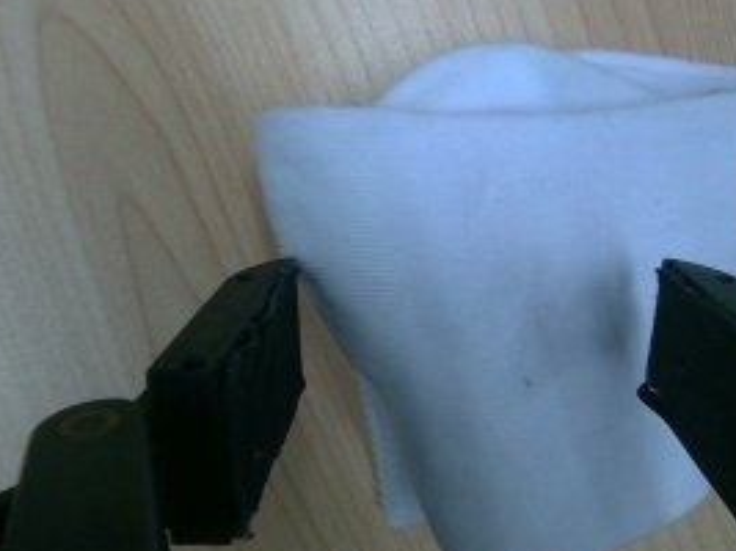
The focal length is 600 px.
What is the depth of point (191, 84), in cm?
12.5
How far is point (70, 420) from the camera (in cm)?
6.5
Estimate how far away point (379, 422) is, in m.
0.131
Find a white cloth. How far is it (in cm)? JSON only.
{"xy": [486, 202], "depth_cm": 8.8}
